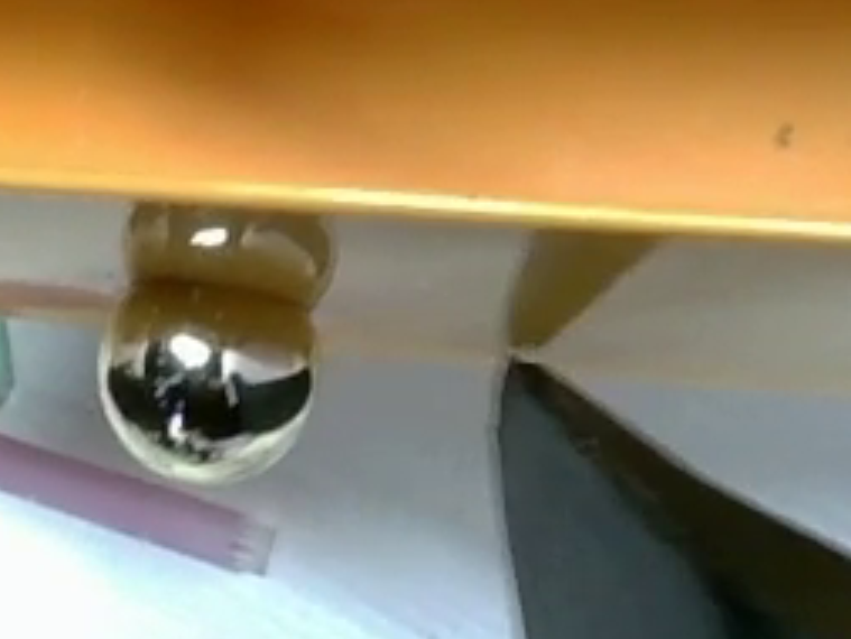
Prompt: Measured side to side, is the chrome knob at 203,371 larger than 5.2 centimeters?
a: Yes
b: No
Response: b

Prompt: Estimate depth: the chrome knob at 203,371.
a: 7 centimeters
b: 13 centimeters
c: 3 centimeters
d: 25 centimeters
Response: b

